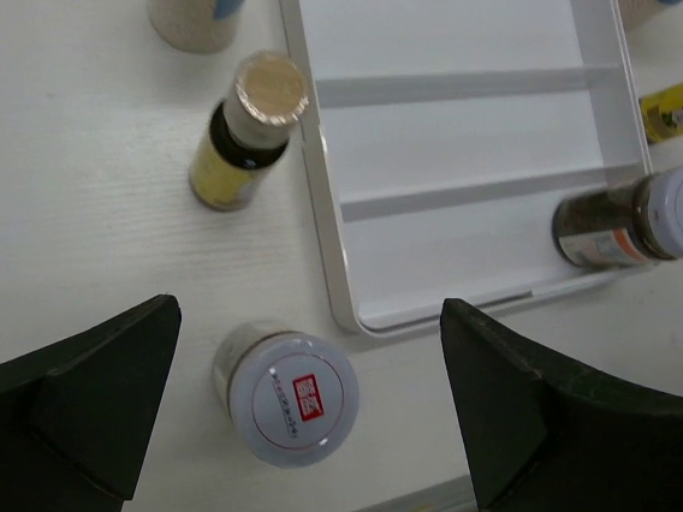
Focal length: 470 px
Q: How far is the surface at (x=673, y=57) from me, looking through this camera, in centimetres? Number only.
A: 46.4
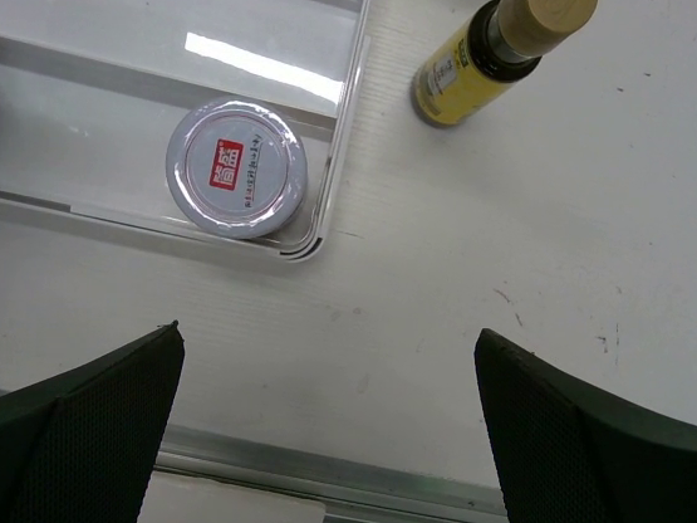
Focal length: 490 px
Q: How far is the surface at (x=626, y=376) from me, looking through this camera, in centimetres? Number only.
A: 36.2
